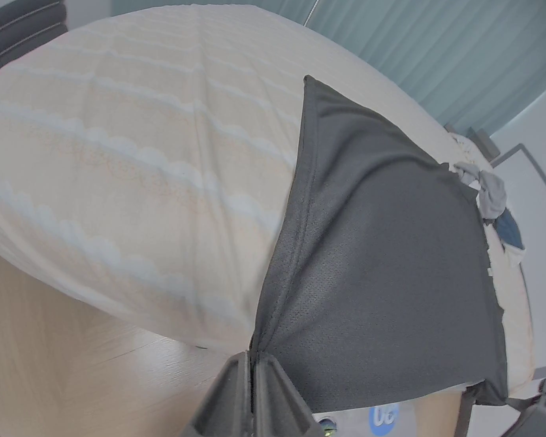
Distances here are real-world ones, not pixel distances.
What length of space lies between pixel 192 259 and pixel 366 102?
50.5 cm

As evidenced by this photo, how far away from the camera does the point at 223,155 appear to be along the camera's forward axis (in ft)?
0.54

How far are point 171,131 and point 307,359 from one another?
205mm

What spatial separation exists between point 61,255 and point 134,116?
0.13 m

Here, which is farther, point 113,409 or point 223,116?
point 113,409

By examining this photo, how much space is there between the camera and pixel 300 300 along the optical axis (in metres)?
0.13

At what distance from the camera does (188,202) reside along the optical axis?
5.13 inches

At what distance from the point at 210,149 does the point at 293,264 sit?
110 millimetres

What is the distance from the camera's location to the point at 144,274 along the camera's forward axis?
10.8 cm

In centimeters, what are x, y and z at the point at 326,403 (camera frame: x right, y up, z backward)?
(4.5, -13.6, -11.5)

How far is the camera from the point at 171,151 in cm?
14.4

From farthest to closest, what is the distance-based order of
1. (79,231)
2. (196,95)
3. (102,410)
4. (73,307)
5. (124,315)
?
(73,307)
(102,410)
(196,95)
(124,315)
(79,231)

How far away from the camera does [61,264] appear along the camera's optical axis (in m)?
0.10

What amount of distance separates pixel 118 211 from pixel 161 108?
0.367ft

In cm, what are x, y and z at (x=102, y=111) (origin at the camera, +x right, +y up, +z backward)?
(-14.5, 10.2, -13.7)

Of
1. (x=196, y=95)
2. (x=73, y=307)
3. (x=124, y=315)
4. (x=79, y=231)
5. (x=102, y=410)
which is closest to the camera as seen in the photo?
(x=79, y=231)

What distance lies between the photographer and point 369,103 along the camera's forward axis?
0.44 metres

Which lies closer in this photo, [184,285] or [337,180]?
[184,285]

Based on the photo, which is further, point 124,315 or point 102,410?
point 102,410

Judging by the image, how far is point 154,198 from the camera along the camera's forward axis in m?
0.12

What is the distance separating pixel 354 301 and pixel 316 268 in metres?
0.05

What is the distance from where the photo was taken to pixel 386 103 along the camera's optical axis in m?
0.54

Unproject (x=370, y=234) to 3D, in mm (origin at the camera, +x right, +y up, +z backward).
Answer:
(91, -13, -184)
